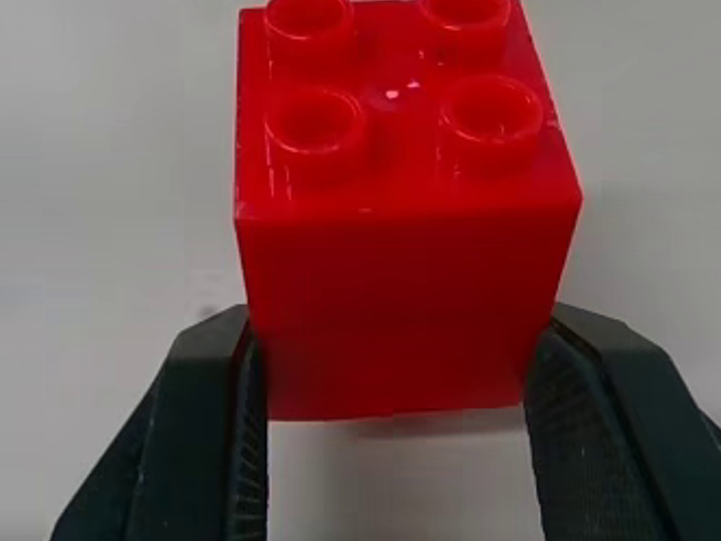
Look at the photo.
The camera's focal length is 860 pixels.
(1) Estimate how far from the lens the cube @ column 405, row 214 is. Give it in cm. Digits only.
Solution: 7.6
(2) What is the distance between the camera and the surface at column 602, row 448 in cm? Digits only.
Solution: 7.3
